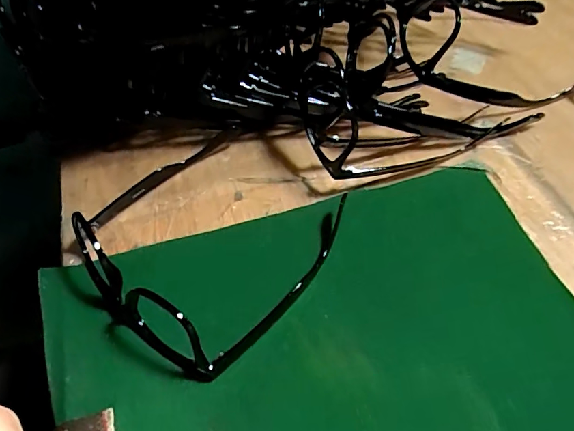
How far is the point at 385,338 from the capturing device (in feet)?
0.939

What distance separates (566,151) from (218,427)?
12.92 inches

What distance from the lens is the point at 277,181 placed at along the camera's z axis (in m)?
0.361

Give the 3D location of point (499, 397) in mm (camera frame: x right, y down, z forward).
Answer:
(119, 102, 263)

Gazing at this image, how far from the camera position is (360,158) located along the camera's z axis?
0.377m

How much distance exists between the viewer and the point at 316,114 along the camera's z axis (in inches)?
14.88

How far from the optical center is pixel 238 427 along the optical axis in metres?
0.254

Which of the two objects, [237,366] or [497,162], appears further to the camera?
[497,162]

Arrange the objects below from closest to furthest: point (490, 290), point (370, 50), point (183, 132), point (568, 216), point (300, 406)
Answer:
point (300, 406)
point (490, 290)
point (568, 216)
point (183, 132)
point (370, 50)

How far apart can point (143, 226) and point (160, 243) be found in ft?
0.080

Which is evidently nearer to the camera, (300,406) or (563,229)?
(300,406)

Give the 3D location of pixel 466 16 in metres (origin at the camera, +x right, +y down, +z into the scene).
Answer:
(0.176, -0.196, 0.457)

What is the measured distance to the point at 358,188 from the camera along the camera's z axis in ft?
1.168

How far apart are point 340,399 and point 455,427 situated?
0.204ft

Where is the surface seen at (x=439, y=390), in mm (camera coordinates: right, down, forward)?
(86, 100, 266)

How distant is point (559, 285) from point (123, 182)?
0.322 meters

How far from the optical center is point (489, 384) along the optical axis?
0.878ft

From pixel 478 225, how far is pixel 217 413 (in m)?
0.216

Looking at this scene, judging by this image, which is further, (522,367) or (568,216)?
(568,216)

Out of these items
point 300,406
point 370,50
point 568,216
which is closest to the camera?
point 300,406

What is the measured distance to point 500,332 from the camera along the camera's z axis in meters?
0.286

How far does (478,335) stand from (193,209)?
21.4 cm

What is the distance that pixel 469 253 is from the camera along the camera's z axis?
31.9 cm
